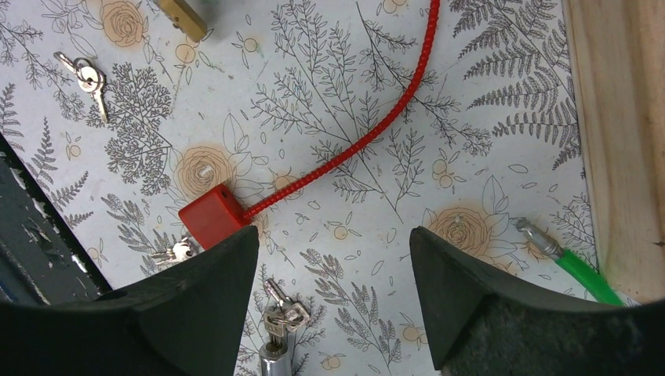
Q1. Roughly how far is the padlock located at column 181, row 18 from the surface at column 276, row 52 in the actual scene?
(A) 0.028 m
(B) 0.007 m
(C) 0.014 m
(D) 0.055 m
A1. D

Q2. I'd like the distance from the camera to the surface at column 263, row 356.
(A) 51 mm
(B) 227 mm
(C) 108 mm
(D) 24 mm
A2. B

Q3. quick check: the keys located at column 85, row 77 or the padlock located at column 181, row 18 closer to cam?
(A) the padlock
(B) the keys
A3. A

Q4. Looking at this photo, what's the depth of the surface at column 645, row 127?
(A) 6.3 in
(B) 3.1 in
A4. A

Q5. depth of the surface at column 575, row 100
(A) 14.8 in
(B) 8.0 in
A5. B

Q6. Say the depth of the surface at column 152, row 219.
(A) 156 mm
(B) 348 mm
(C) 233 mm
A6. C

